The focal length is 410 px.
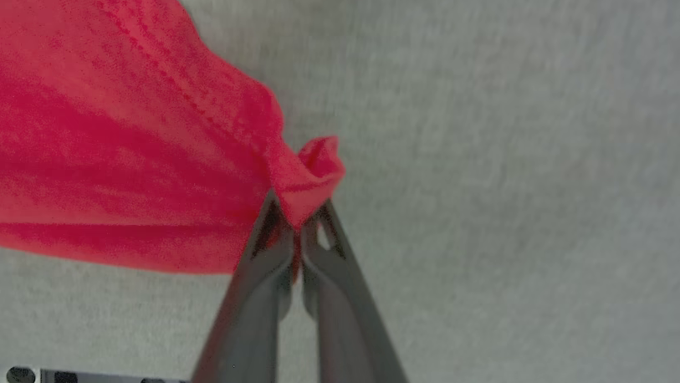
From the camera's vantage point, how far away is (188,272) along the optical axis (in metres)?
0.139

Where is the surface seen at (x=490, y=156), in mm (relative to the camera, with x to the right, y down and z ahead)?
(54, -13, 156)

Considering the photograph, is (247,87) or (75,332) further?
(75,332)

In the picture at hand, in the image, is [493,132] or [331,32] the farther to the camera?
[493,132]

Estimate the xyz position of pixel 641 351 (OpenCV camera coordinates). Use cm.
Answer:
(14.2, 7.6, 21.0)

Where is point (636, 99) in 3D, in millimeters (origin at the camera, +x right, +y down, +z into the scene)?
(109, -35, 161)

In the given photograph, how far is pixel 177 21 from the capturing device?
111 millimetres

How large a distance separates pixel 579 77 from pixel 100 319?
0.651 ft

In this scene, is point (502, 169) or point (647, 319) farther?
point (647, 319)

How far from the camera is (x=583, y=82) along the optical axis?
15.4cm

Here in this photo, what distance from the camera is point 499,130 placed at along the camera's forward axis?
0.501 feet

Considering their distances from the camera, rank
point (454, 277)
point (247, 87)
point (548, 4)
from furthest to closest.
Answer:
point (454, 277), point (548, 4), point (247, 87)

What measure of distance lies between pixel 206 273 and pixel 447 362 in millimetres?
117

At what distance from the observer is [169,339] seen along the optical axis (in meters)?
0.159

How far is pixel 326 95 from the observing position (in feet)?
0.439

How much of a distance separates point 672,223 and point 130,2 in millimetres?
224

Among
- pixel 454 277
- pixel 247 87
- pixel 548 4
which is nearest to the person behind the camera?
pixel 247 87

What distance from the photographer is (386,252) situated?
0.529ft

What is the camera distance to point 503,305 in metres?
0.184

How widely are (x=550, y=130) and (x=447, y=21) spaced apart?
57mm

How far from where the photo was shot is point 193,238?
134 mm

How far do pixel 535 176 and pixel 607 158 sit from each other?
3.0 centimetres

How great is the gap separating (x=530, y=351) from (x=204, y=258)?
0.155 metres
